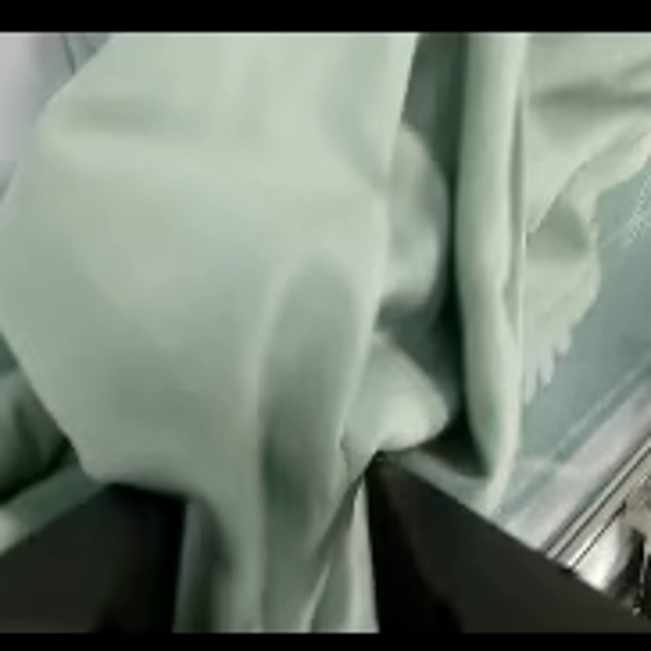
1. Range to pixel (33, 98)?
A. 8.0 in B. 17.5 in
A
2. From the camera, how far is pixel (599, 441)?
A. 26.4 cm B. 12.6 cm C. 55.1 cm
C
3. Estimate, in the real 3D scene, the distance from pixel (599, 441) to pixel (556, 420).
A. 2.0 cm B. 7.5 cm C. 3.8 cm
B
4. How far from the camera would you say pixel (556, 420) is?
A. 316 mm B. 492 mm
B
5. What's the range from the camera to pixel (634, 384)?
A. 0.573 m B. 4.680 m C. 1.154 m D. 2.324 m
A
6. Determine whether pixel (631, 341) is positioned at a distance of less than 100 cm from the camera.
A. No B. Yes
B
